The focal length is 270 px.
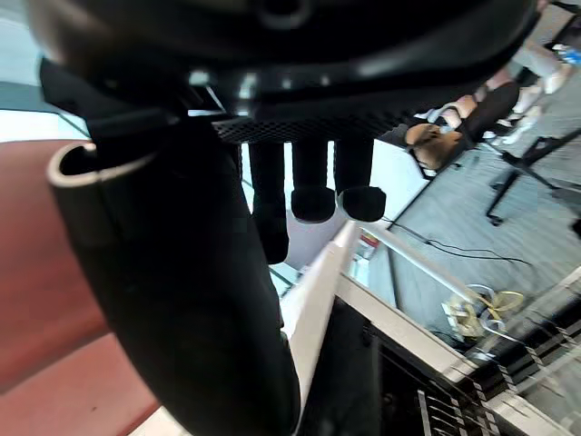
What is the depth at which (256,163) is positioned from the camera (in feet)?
0.438

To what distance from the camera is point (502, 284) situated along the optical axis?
3.936ft

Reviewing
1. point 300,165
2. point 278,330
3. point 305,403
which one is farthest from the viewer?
point 305,403

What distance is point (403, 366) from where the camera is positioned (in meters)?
0.402

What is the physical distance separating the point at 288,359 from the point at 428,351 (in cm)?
50.9

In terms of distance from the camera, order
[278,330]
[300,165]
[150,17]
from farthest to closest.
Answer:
[300,165]
[278,330]
[150,17]

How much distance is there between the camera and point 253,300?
0.205 ft

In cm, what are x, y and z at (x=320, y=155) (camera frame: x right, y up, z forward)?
(1.3, 3.4, 13.6)

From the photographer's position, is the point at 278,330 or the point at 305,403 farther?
the point at 305,403

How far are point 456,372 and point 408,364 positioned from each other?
14.1 centimetres

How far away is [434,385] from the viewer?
40.7cm

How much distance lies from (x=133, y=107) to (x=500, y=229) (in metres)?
1.790

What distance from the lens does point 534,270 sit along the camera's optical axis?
3.634ft

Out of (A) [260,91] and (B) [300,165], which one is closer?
(A) [260,91]

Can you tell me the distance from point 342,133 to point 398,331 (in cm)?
47.8

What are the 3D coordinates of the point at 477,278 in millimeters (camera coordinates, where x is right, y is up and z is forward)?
(915, -270, 1367)

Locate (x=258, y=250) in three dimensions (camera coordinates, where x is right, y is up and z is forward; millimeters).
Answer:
(-9, -6, 67)

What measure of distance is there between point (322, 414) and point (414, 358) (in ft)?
0.838

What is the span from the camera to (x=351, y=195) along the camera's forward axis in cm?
13.8

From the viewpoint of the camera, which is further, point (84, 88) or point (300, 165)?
point (300, 165)

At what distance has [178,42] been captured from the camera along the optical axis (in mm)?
42

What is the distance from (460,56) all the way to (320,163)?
0.091m

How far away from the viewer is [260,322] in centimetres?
6.4
